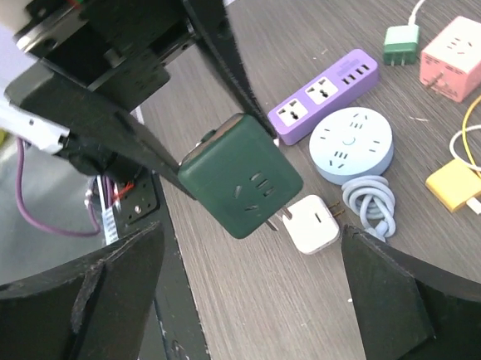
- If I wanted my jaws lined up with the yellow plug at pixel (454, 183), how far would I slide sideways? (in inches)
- right 8.3in
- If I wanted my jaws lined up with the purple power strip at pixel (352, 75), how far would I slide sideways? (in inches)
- right 5.1in
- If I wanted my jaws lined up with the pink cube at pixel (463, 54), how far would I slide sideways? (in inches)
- right 9.0in
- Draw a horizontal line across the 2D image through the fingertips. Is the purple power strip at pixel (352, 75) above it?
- yes
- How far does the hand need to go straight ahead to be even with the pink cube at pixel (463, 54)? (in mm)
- 259mm
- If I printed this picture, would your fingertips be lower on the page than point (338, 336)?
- no
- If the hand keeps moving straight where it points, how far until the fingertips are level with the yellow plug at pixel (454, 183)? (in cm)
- 14.3cm
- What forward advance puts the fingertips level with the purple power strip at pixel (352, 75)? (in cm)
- 31.4cm
